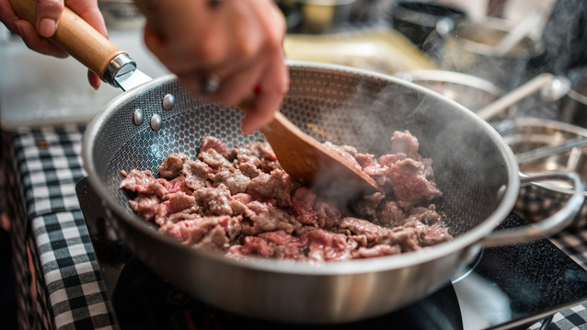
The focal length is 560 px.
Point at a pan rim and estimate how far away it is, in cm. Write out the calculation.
Position in the image: (314, 266)
Edge pixels: (89, 181), (505, 214)
Size in pixels = √((505 − 89)² + (214 − 181)²) = 417 px
Real size ≈ 26.3 cm
Distance from the camera = focal length × real size / size in pixels = 560 × 26.3 / 417 = 35.3 cm
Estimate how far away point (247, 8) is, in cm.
34.9
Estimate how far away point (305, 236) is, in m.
0.473
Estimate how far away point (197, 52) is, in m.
0.339
